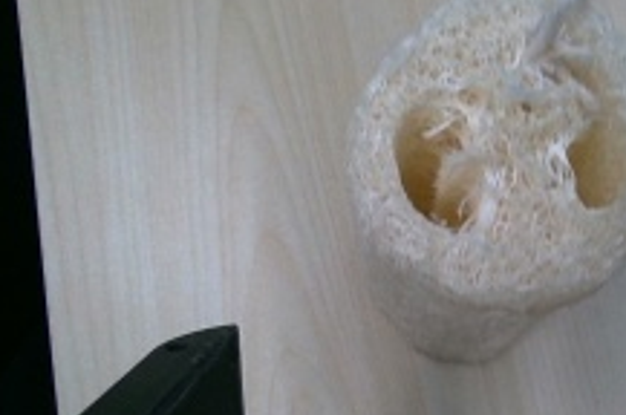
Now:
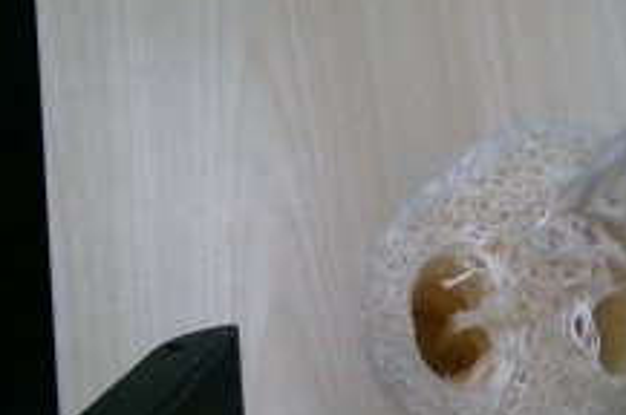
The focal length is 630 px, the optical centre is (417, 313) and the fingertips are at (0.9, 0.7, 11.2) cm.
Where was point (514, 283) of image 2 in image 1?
[491, 124]
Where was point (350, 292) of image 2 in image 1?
[334, 217]
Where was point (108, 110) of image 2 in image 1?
[89, 64]
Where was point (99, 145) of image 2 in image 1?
[82, 96]
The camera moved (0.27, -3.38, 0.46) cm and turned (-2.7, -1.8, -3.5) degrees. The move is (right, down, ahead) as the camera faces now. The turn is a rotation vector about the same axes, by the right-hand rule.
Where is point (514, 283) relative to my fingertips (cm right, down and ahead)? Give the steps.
In image 1: (491, 124)
Lens distortion: small
Without the rotation = (491, 124) rotated by (2.7, 1.8, 3.5) degrees = (525, 96)
Shift in y = 96 - 283 = -187 px
Pixels from centre = 96 - 313 = -217 px
Depth = (focal length × move down - pixels from centre × move ahead) / shift = (630 × (-3.38) - (-217) × 0.46) / (-187) = (-2129.4 - (-99.82)) / (-187) = -2029.58 / (-187) = 10.9 cm
Right of the camera = (x - centre x) × depth / focal length = (514 - 417) × 10.9 / 630 = 1.7 cm
Down from the camera = (y - centre y) × depth / focal length = (283 - 313) × 10.9 / 630 = -0.5 cm
From the fingertips = (right, down, depth) - fingertips = (1.7, -0.5, 10.9) - (0.9, 0.7, 11.2) = (0.8, -1.2, -0.3) cm
Between the fingers? maybe
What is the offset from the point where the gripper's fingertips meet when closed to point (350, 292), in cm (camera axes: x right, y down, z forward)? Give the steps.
In image 1: (334, 217)
Lens distortion: small
Without the rotation = (334, 217) rotated by (2.7, 1.8, 3.5) degrees = (360, 182)
Shift in y = 182 - 292 = -110 px
Pixels from centre = 182 - 313 = -131 px
Depth = (focal length × move down - pixels from centre × move ahead) / shift = (630 × (-3.38) - (-131) × 0.46) / (-110) = (-2129.4 - (-60.26)) / (-110) = -2069.14 / (-110) = 18.8 cm
Right of the camera = (x - centre x) × depth / focal length = (350 - 417) × 18.8 / 630 = -2.0 cm
Down from the camera = (y - centre y) × depth / focal length = (292 - 313) × 18.8 / 630 = -0.6 cm
From the fingertips = (right, down, depth) - fingertips = (-2.0, -0.6, 18.8) - (0.9, 0.7, 11.2) = (-2.9, -1.3, 7.6) cm
Between the fingers? no
